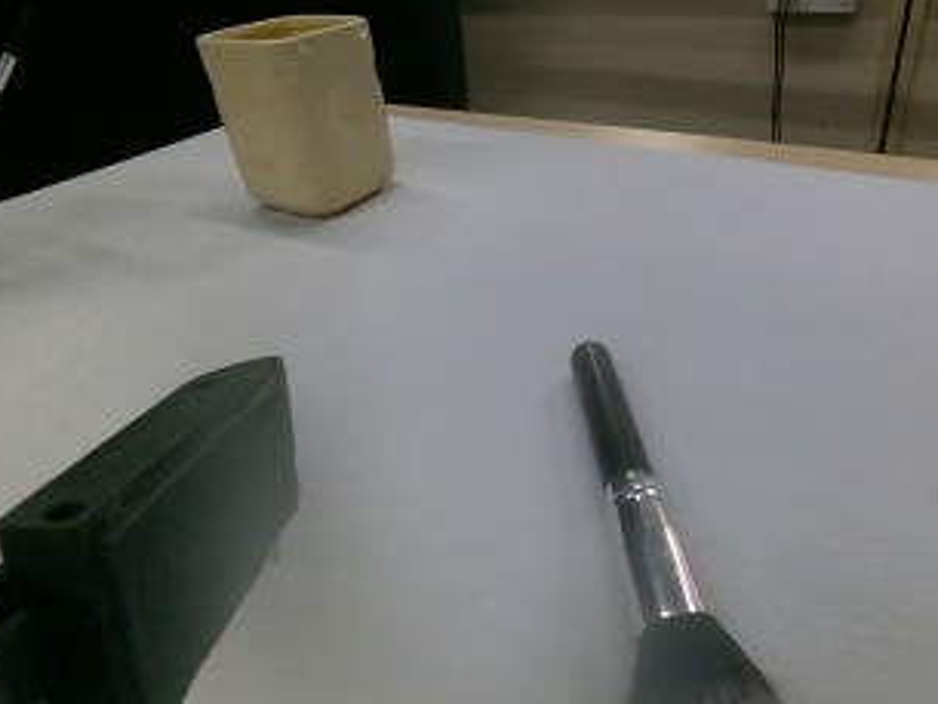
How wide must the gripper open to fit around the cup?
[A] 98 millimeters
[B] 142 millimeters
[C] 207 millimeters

A

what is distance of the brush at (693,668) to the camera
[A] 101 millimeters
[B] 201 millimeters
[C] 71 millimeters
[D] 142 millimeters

D

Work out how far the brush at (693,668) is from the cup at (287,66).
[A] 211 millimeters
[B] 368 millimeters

B

